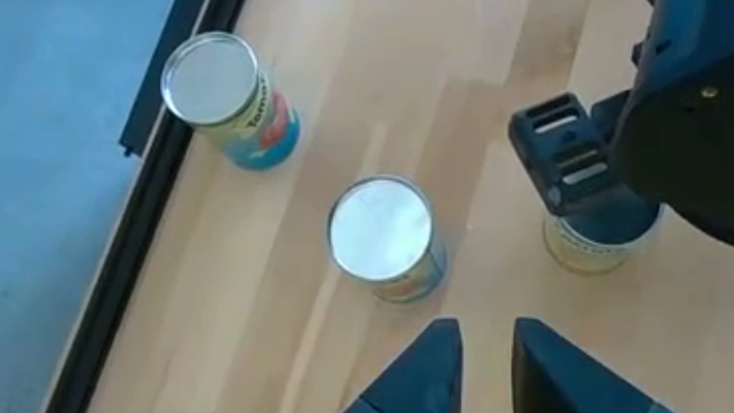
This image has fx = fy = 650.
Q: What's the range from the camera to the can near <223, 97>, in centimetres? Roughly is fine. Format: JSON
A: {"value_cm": 44}
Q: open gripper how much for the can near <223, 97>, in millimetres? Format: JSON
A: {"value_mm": 61}
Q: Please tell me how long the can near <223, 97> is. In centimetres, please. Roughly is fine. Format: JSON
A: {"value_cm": 11}
